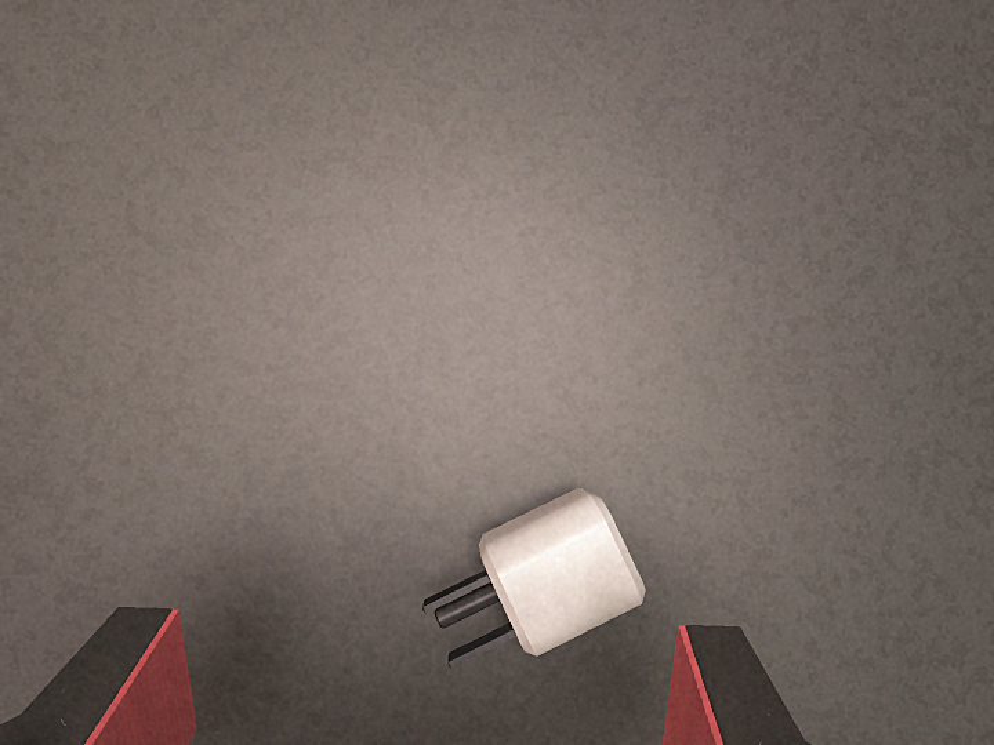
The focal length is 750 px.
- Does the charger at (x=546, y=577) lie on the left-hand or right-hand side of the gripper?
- right
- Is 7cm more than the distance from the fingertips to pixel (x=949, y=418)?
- no
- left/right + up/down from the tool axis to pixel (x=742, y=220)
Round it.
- right: 7cm and up: 5cm
